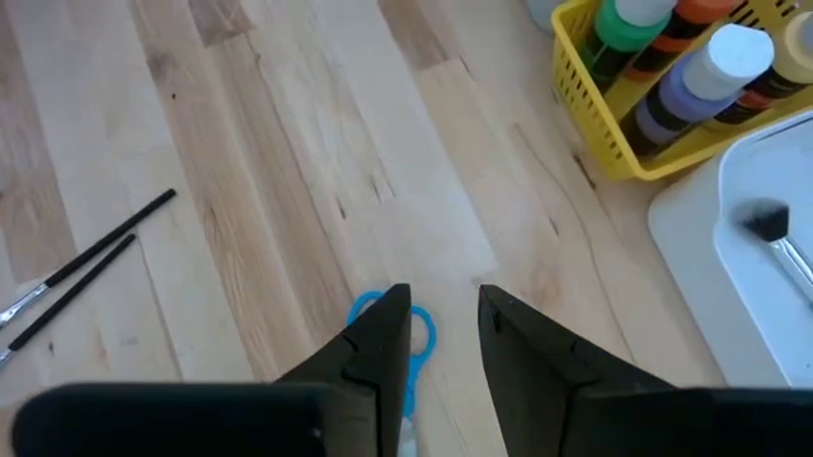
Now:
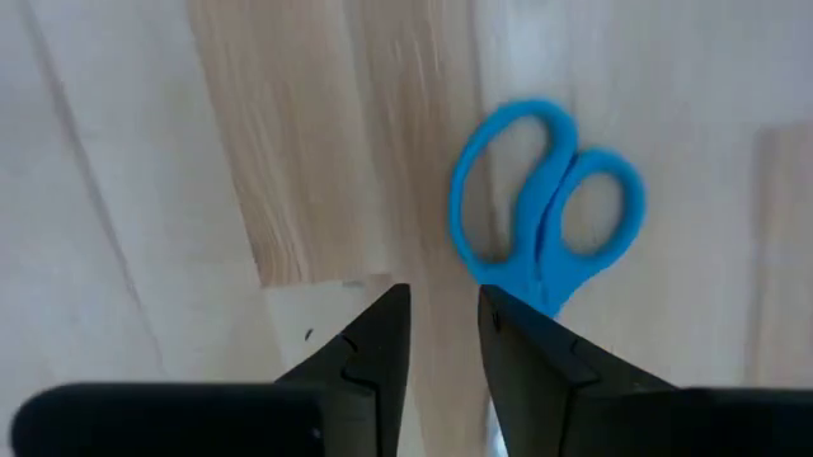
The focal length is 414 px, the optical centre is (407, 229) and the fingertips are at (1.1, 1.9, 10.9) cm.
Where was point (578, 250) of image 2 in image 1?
[415, 355]
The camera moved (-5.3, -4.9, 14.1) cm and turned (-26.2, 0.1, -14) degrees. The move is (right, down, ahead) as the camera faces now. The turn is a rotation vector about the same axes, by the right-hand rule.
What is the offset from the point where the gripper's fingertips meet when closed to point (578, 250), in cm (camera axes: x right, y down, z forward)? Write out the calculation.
In image 1: (415, 355)
Lens distortion: small
Corrected for the turn = (415, 355) rotated by (26.2, -0.1, 14) degrees = (407, 161)
Disparity in x = 407 - 578 = -171 px
Pixels from centre = 407 - 407 = 0 px
Depth = (focal length * move right - pixels from centre * move ahead) / disparity = (414 * (-5.3) - 0 * 14.1) / (-171) = (-2194.2 - 0) / (-171) = -2194.2 / (-171) = 12.8 cm
Right of the camera = (x - centre x) * depth / focal length = (578 - 407) * 12.8 / 414 = 5.3 cm
Down from the camera = (y - centre y) * depth / focal length = (250 - 229) * 12.8 / 414 = 0.6 cm
Offset = (right, down, depth) - fingertips = (5.3, 0.6, 12.8) - (1.1, 1.9, 10.9) = (4.2, -1.3, 1.9) cm
Would closing now pinch that exact spot? no
